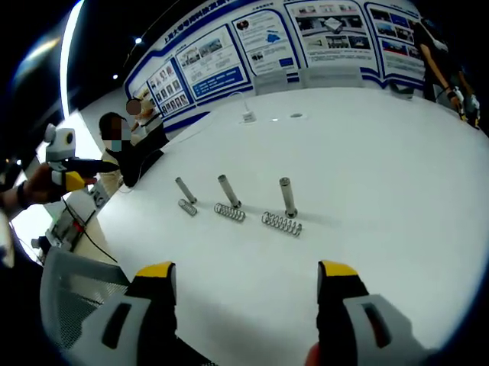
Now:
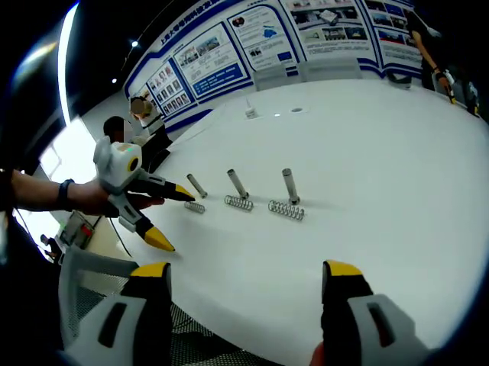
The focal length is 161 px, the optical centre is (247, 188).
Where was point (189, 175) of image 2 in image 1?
[177, 179]
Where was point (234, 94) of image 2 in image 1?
[233, 98]
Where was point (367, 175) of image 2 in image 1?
[369, 188]
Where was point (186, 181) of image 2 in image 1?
[175, 185]
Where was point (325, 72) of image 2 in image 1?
[326, 80]
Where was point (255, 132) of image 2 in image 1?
[252, 136]
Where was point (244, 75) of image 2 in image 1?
[244, 79]
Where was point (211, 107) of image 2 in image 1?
[209, 109]
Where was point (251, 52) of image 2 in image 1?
[253, 57]
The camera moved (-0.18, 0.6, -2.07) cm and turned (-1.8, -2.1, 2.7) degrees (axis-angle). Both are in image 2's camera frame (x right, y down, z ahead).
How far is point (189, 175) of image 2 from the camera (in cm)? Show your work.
Match in image 1: (177, 179)
Lens distortion: small
Without the rotation = (177, 179) rotated by (1.8, 2.1, -2.7) degrees = (183, 177)
Disparity in x = 183 - 189 = -6 px, too small to triangulate
Depth by eye ≈ 29.4 cm
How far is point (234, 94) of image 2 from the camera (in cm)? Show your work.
Match in image 1: (233, 98)
Lens distortion: too large to triangulate
Depth by eye ≈ 226.4 cm
